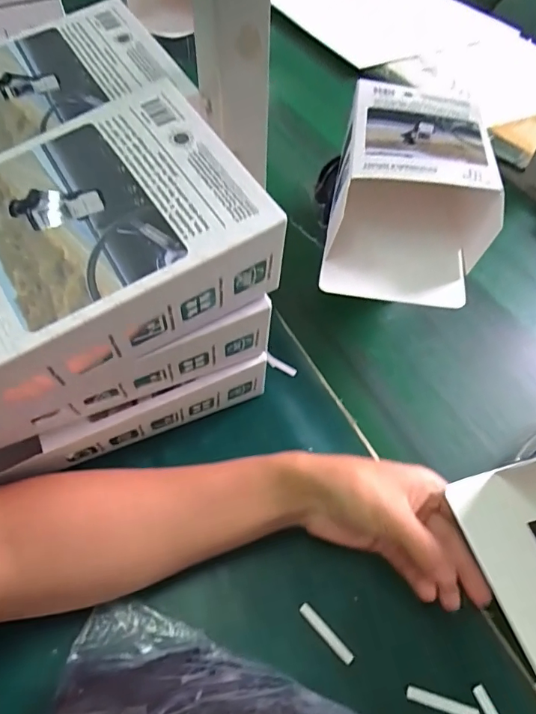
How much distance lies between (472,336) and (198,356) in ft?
1.079

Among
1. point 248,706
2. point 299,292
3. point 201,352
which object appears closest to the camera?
point 248,706

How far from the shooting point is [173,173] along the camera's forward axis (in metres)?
0.259

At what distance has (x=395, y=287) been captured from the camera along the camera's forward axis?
46.9 cm

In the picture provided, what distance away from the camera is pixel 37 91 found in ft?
1.056

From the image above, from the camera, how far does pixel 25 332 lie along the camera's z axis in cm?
21.5

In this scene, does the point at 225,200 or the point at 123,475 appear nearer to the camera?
the point at 225,200

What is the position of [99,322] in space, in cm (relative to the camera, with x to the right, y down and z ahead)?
(-8.0, -1.6, 22.4)

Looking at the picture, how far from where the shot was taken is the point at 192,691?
0.277 meters

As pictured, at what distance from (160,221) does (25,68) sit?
0.194 m

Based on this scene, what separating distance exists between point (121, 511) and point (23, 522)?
0.192ft

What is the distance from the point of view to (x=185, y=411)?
38.3 centimetres

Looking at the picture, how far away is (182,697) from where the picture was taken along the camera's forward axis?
273 mm

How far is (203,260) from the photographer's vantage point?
23.7cm

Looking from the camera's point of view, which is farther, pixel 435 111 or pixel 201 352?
pixel 435 111

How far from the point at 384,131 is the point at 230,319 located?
28.0 centimetres

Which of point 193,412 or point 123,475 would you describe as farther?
point 193,412

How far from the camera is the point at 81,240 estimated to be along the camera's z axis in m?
0.238

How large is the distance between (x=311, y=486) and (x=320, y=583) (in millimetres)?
88

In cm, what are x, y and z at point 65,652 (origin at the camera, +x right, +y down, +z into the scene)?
(-13.6, 19.8, 31.9)

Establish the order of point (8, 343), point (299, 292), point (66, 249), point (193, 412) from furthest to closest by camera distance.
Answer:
point (299, 292), point (193, 412), point (66, 249), point (8, 343)

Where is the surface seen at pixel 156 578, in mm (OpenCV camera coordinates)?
(-76, 151, 325)

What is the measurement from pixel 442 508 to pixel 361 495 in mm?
69
